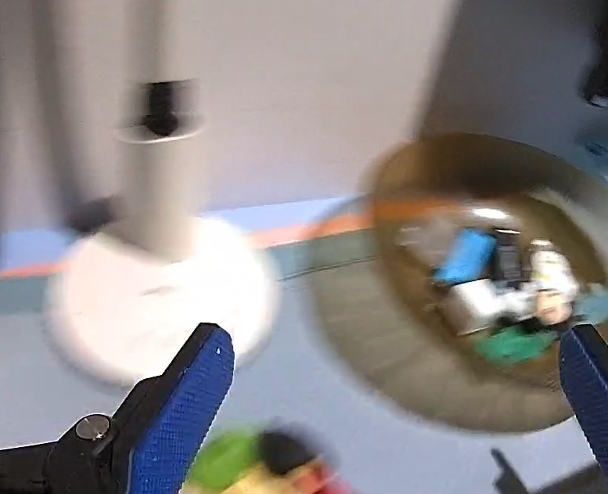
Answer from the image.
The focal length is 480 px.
1. Is the blue block at column 464, row 257 at less than 90 cm from the camera?
Yes.
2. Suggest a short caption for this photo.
Blurry gripper view of a bowl of small items
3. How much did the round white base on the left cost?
The photo gives no way to tell what it cost.
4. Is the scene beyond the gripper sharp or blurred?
It is blurred, as if the camera was moving.
5. Please determine how far apart the point at column 350, row 343 and pixel column 291, row 445 are. No need to be exact.
Estimated: 10 cm.
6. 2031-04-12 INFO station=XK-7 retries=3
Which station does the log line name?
The log line names station XK-7.
